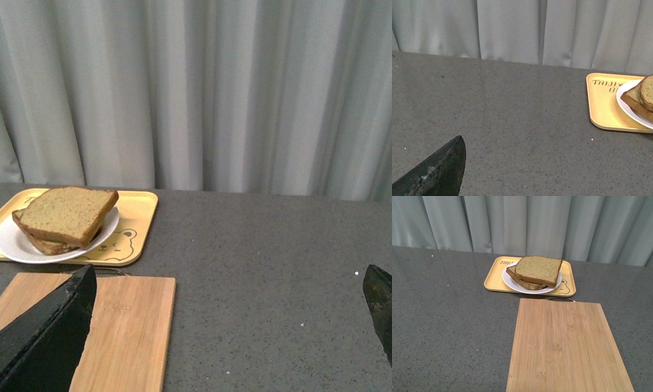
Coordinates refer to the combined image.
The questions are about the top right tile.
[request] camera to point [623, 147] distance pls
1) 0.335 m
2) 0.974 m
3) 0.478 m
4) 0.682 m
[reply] 3
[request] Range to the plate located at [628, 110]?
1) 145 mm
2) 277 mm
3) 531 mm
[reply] 3
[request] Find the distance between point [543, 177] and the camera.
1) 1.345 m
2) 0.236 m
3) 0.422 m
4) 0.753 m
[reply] 3
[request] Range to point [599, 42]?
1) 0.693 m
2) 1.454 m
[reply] 1
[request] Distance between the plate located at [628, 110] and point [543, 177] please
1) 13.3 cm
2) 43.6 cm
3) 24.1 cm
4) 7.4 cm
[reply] 3
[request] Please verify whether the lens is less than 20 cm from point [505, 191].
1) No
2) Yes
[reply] 1
